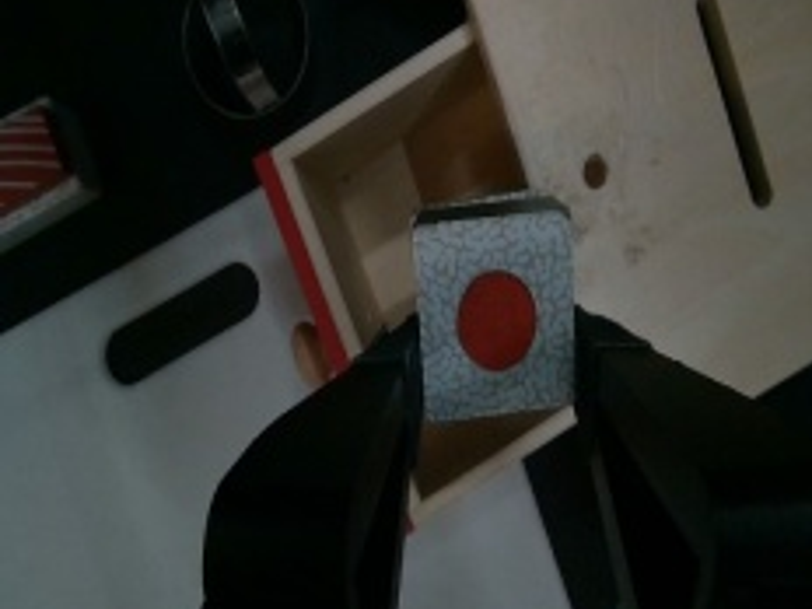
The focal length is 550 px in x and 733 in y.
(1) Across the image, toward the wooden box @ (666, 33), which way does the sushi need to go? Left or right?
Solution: right
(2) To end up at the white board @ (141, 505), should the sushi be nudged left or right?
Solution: left
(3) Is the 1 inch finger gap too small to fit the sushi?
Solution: yes
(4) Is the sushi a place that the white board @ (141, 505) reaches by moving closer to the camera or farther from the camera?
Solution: closer
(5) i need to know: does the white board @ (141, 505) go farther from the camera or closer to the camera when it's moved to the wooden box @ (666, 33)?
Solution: closer
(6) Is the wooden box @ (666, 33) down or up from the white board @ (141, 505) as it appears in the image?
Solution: up
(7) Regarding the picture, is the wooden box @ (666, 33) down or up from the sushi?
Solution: up
